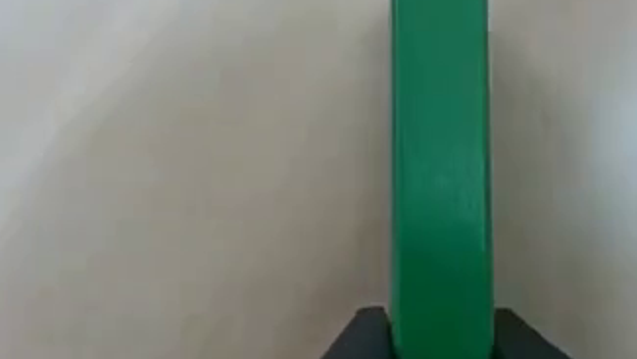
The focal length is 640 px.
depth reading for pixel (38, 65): 14 cm
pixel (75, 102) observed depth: 13 cm
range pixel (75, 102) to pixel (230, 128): 3 cm
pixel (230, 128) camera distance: 12 cm
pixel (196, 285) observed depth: 12 cm
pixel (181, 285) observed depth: 12 cm
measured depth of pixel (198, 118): 13 cm
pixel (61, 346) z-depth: 13 cm
